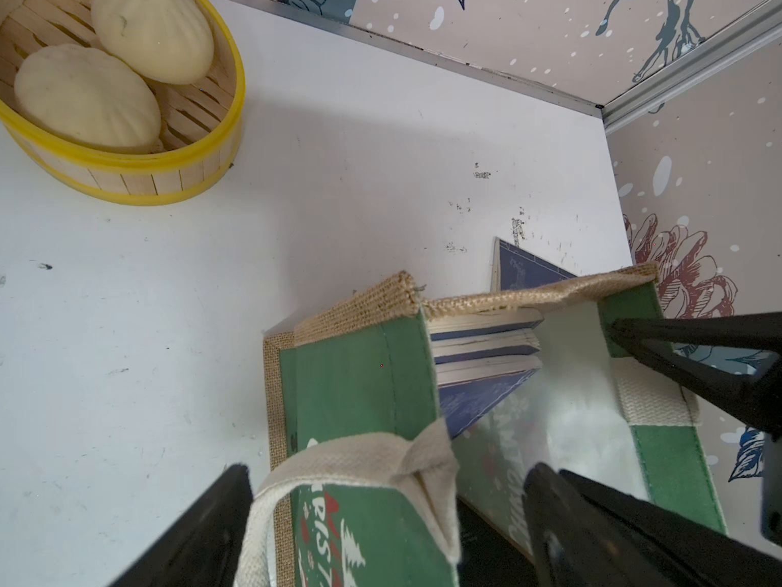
Drag the yellow steamer basket at pixel [3, 22] horizontally toward the nearest side edge of the frame. Which of its sides is at the front, right or left? -> left
Which side should I shove the yellow steamer basket at pixel [3, 22] from, left or right, so it slides out of the frame across the more distant side edge? -> left
